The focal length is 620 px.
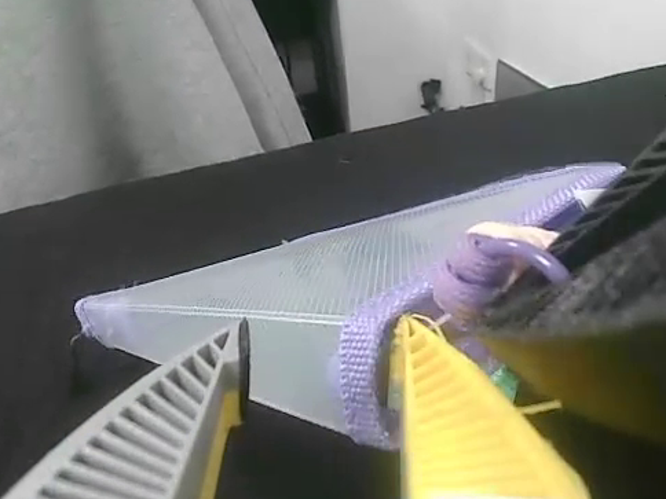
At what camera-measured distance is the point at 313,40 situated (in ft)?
4.314

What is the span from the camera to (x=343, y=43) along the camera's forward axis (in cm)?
132.1

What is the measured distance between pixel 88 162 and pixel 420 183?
344mm

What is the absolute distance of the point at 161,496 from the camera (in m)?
0.082

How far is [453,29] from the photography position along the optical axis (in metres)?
1.294

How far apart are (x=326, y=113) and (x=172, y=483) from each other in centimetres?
138.4

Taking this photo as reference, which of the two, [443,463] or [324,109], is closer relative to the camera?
[443,463]

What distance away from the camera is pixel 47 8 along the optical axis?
50.0 centimetres

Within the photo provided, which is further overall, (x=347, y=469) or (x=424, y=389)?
(x=347, y=469)

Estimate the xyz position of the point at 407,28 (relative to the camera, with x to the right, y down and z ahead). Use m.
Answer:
(0.161, -0.476, 1.334)

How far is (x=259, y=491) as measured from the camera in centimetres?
24.1

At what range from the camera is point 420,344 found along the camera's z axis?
0.393 feet

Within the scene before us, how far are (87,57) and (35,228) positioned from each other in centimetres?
20.9

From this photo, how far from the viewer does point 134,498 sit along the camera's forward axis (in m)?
0.081

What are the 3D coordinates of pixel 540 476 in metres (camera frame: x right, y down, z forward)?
(0.027, 0.029, 0.084)

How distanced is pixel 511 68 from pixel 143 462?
46.14 inches

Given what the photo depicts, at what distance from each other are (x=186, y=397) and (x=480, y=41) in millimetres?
1231

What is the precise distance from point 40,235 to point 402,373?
0.344 meters

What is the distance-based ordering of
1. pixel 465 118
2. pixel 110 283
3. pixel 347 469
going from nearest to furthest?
1. pixel 347 469
2. pixel 110 283
3. pixel 465 118

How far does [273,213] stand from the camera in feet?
1.259

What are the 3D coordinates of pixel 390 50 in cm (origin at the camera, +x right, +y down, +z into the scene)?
(12.5, -43.6, 135.7)

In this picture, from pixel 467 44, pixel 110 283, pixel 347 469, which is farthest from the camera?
pixel 467 44

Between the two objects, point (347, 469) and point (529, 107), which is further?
point (529, 107)
